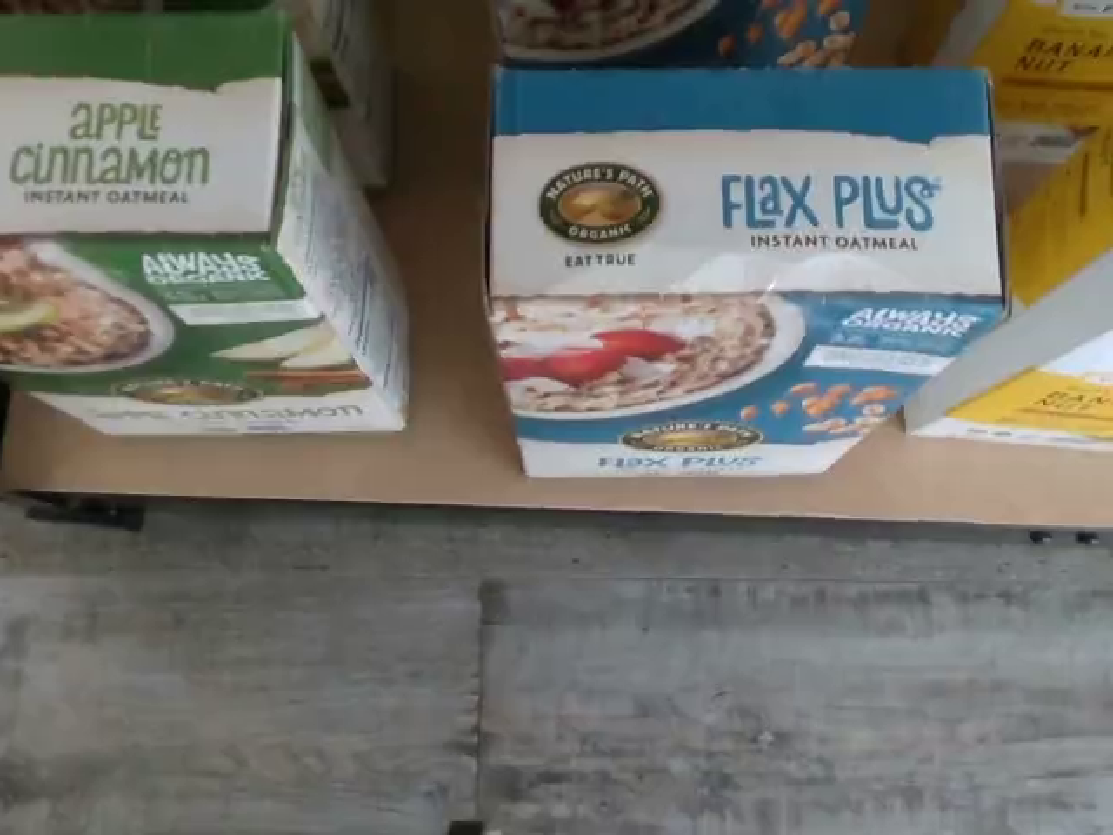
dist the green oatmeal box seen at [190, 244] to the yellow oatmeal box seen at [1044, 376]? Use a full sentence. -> distance from the green oatmeal box seen at [190, 244] to the yellow oatmeal box seen at [1044, 376] is roughly 25.3 centimeters
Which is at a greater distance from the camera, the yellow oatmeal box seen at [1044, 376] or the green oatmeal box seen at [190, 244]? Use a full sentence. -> In this photo, of the yellow oatmeal box seen at [1044, 376] and the green oatmeal box seen at [190, 244], the more distant one is the yellow oatmeal box.
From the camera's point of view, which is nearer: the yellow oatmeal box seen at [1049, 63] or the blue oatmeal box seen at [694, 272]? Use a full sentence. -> From the camera's viewpoint, the closer of the yellow oatmeal box seen at [1049, 63] and the blue oatmeal box seen at [694, 272] is the blue oatmeal box.
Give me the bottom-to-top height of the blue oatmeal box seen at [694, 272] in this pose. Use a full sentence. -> In this pose, the height of the blue oatmeal box seen at [694, 272] is 20.5 centimeters.
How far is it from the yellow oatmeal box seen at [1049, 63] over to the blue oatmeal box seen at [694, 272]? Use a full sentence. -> Going straight from the yellow oatmeal box seen at [1049, 63] to the blue oatmeal box seen at [694, 272] covers 21.9 centimeters.
